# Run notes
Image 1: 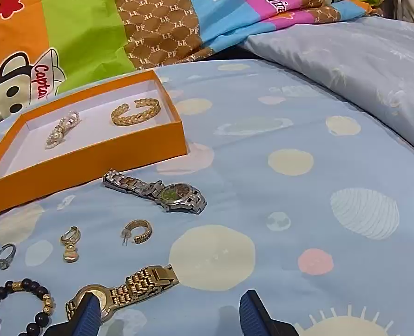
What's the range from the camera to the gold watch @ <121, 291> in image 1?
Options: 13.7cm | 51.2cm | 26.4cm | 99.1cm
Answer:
13.7cm
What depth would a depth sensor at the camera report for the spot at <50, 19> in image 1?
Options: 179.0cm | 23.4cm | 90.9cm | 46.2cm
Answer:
46.2cm
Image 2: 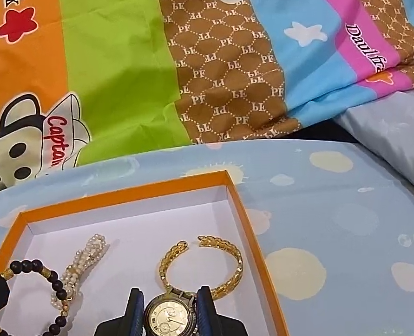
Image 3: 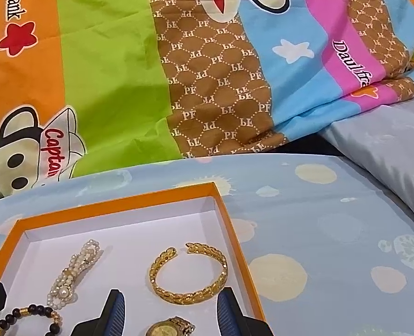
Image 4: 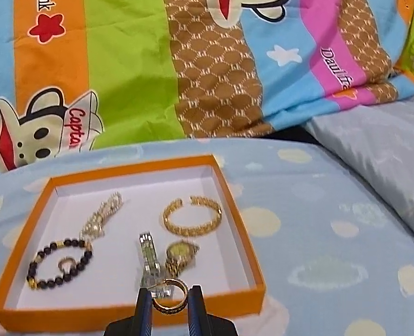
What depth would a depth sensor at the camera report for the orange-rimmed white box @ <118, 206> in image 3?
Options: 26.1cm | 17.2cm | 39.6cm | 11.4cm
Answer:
26.1cm
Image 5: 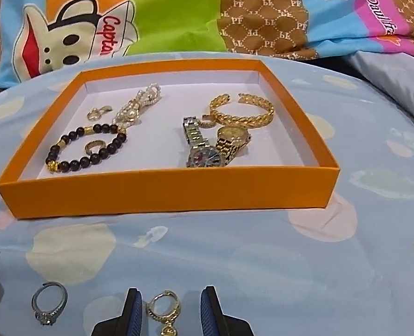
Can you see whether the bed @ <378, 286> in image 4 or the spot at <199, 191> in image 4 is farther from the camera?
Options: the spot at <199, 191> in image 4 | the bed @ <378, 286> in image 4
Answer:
the spot at <199, 191> in image 4
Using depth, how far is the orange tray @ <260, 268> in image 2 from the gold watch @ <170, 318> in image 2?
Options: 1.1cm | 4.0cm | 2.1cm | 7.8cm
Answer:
7.8cm
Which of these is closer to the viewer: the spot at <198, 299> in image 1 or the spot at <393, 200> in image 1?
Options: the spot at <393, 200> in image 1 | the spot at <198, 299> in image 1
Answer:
the spot at <198, 299> in image 1
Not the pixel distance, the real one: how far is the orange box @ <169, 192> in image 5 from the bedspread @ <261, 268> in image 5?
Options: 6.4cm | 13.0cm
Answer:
6.4cm
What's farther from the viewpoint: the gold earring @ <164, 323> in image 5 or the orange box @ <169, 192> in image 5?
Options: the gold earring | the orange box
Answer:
the orange box
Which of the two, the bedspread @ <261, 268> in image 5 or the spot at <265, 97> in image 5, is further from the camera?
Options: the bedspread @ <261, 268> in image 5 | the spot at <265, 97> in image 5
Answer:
the spot at <265, 97> in image 5
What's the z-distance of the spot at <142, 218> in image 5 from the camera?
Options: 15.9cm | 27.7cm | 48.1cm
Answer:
15.9cm
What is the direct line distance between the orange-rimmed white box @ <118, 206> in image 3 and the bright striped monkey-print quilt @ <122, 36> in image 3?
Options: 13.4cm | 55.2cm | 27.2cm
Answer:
27.2cm
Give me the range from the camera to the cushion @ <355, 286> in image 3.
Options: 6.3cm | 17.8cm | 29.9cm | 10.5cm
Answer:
17.8cm
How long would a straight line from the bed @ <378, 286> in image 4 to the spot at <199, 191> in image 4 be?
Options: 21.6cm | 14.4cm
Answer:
21.6cm
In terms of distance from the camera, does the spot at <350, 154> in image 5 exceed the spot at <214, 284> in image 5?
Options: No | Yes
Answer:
Yes
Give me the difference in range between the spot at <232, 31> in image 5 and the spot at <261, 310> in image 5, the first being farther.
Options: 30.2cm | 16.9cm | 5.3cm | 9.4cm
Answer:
30.2cm
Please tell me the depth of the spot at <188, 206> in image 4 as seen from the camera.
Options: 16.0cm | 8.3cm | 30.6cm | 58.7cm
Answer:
30.6cm
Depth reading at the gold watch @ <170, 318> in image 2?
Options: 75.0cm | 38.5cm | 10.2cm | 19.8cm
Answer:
10.2cm
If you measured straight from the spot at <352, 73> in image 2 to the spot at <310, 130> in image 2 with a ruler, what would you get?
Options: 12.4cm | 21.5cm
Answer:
12.4cm
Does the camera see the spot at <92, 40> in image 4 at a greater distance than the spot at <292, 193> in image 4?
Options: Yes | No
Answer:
Yes
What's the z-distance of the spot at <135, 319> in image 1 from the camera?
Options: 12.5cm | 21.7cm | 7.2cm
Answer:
12.5cm
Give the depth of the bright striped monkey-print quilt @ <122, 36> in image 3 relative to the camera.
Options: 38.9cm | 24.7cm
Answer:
38.9cm
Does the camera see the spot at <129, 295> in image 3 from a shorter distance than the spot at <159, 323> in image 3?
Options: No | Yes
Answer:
No
